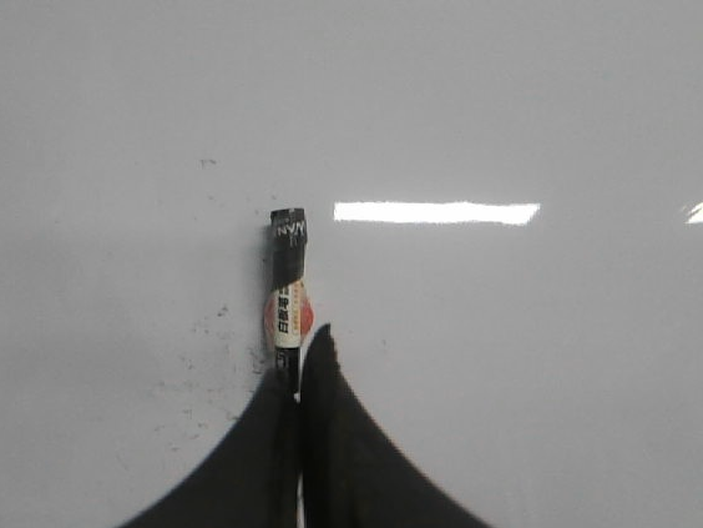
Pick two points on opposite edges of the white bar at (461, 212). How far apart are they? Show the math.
Actual size ≈ 12.1 cm
Opposite edges: (334, 211), (534, 213)
Size in pixels = √((534 − 334)² + (213 − 211)²) = 200 px
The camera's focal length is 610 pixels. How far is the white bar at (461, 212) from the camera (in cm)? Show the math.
Depth = focal length × actual size ÷ size in pixels = 610 × 12.1 ÷ 200 = 36.9 cm
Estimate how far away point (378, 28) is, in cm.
36.1
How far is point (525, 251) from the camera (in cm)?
37.5
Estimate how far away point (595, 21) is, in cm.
36.2
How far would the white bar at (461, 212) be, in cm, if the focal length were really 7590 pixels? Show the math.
Depth = focal length × actual size ÷ size in pixels = 7590 × 12.1 ÷ 200 = 459.2 cm
